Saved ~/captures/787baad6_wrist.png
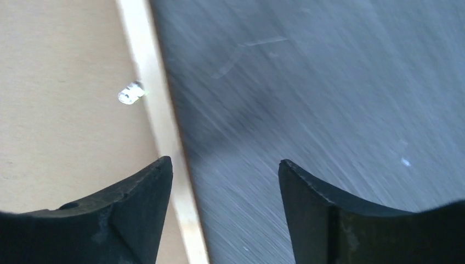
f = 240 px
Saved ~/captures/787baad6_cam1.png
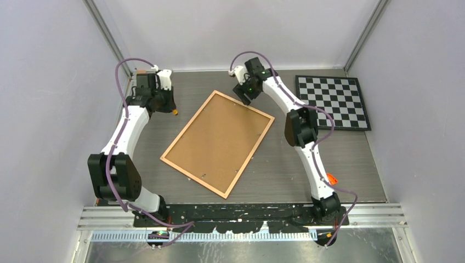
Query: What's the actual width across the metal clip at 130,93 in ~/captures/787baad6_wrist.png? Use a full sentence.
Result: The true width of the metal clip at 130,93 in ~/captures/787baad6_wrist.png is 11 mm.
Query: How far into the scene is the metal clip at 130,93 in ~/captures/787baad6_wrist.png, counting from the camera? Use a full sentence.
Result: Measured from the camera, the metal clip at 130,93 in ~/captures/787baad6_wrist.png is 151 mm away.
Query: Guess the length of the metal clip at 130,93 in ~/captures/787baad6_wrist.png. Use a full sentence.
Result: Taking its longest dimension, the metal clip at 130,93 in ~/captures/787baad6_wrist.png measures about 18 mm.
